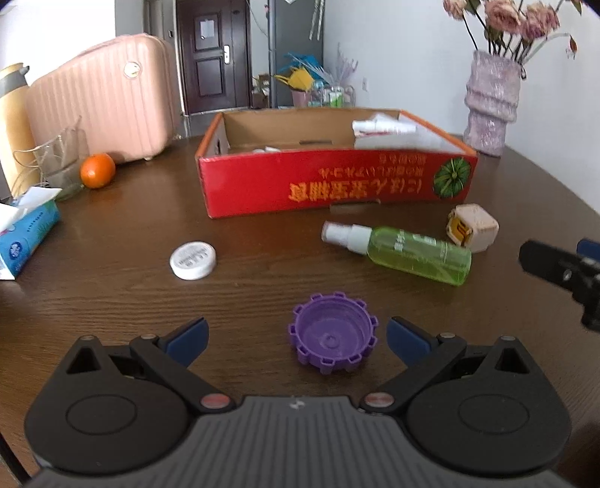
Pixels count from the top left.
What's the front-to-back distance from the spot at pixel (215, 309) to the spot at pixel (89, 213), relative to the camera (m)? 0.115
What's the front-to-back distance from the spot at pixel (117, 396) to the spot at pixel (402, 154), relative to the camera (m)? 0.216
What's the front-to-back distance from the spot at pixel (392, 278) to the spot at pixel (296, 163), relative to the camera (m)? 0.037
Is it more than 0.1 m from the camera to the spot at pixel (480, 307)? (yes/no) Yes.
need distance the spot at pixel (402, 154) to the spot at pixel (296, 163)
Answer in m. 0.112
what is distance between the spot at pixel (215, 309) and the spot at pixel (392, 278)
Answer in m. 0.144
